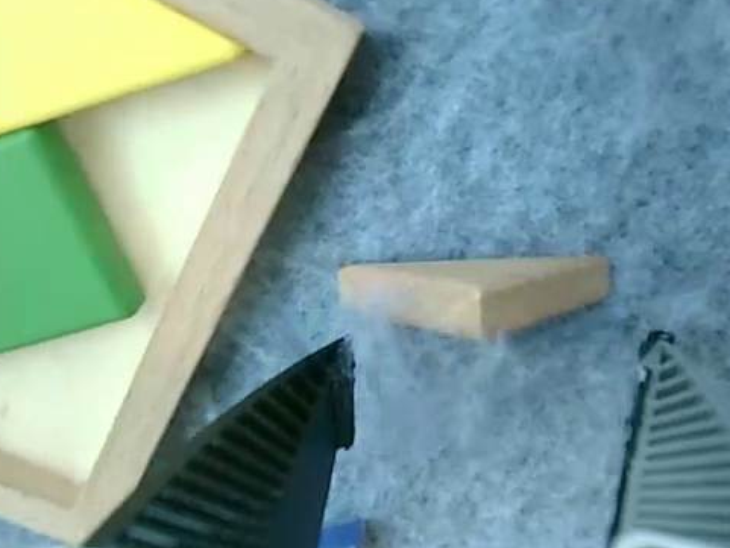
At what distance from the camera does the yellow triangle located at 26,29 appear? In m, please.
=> 0.101 m or so.
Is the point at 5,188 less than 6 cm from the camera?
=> no
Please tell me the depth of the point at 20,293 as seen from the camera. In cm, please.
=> It's roughly 11.9 cm from the lens.
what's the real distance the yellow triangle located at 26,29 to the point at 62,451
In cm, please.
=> 8.4 cm or so.
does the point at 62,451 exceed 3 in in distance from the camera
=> yes
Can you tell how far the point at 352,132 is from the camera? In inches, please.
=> 4.4 in from the camera.
